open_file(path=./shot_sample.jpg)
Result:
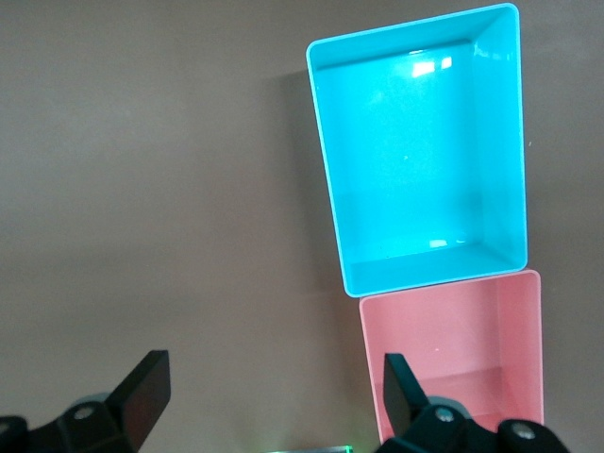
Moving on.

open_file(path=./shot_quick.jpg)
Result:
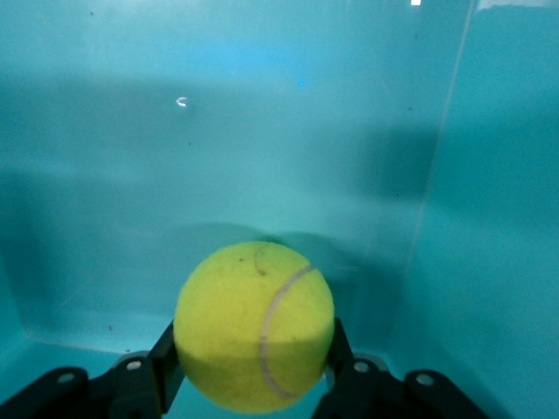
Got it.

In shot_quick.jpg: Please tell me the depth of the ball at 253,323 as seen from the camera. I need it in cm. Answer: About 11.9 cm from the camera.
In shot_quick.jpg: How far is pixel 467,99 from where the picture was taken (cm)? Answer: It's roughly 12.3 cm from the lens.
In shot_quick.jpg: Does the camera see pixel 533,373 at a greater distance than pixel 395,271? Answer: No.
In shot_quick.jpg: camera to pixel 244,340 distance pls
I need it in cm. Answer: Pixel 244,340 sits about 11.8 cm away.
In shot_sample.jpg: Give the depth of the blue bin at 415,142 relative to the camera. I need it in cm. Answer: It's about 53.1 cm away.
